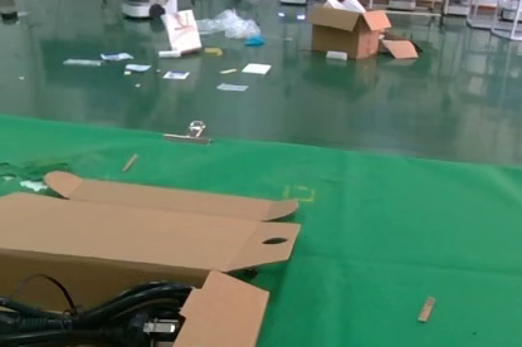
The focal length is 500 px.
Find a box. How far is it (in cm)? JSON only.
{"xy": [350, 32], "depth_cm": 407.0}
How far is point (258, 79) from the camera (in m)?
3.566
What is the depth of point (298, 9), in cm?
585.9
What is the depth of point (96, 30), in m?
4.345
